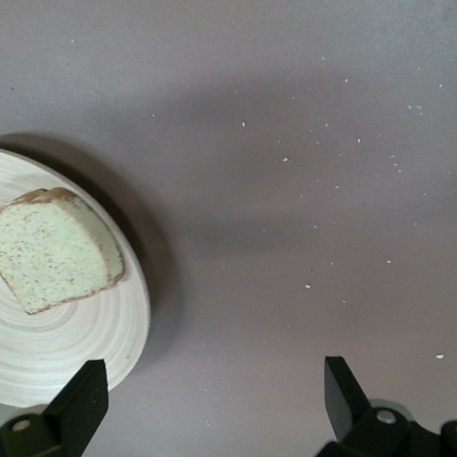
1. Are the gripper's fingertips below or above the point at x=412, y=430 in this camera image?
The gripper's fingertips appear above the point at x=412, y=430 in the camera image.
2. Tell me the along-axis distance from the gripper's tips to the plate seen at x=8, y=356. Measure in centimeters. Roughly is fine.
The forward offset of the plate seen at x=8, y=356 from the gripper's fingertips along the approach axis is 28 cm.
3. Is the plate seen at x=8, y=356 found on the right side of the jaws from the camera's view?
No.
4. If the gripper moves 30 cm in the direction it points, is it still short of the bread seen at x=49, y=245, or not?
No.
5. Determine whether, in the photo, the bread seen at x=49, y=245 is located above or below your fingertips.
The bread seen at x=49, y=245 appears above the fingertips in the photo.
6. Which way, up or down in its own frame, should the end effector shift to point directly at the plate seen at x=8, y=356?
In the end effector's frame, the vertical direction toward the plate seen at x=8, y=356 is down.
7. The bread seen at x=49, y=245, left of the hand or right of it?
The bread seen at x=49, y=245 is positioned to the gripper's left.
